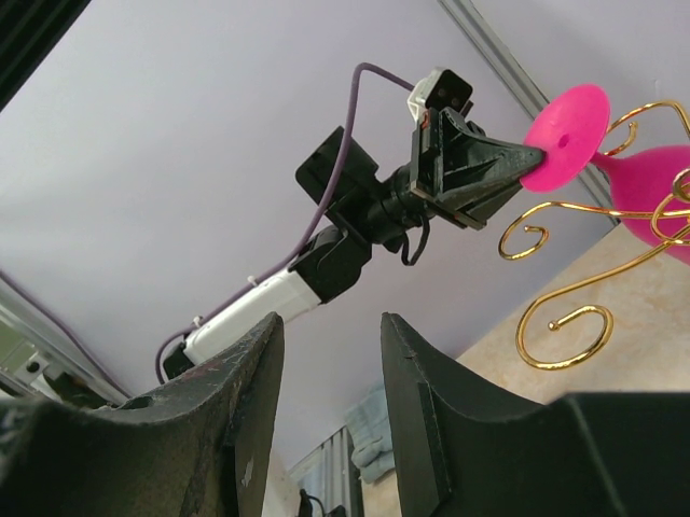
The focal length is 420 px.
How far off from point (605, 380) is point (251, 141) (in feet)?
2.234

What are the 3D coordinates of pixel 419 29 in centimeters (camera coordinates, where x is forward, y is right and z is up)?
(72.5, 13.0, 40.3)

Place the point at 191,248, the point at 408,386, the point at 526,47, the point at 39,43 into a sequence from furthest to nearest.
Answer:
the point at 39,43 > the point at 191,248 > the point at 526,47 > the point at 408,386

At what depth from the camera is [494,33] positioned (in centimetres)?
71.2

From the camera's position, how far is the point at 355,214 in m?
0.442

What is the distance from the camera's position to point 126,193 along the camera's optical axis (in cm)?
79.8

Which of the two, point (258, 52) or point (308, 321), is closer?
point (258, 52)

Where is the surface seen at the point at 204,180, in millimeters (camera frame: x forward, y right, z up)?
(794, -265, 154)

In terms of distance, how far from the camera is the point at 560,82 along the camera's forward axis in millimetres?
674

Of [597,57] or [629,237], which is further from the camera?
[629,237]

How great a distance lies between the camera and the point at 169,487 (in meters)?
0.055

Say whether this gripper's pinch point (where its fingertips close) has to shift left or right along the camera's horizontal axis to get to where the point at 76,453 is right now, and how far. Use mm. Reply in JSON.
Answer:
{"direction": "left", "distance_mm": 19}

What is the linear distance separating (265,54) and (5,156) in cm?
52.1

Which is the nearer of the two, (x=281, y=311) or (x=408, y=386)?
(x=408, y=386)

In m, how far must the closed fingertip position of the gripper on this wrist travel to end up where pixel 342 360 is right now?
0.794

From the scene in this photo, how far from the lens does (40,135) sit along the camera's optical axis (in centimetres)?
76.4

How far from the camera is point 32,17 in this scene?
2330mm

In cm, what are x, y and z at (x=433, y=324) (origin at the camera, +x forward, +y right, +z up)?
(89.8, 18.9, -13.3)

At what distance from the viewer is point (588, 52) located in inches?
22.21

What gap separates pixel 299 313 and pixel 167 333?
0.535m

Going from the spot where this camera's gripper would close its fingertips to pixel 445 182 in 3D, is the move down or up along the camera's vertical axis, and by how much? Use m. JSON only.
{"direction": "up", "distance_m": 0.085}

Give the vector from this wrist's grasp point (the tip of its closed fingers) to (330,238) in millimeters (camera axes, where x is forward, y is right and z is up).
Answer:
(291, -11, 45)

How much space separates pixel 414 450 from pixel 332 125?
74.3cm

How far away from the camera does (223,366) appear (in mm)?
95

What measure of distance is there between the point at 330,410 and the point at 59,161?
2.452ft

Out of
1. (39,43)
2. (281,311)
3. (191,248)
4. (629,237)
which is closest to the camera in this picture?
(281,311)

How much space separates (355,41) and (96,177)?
1.764ft
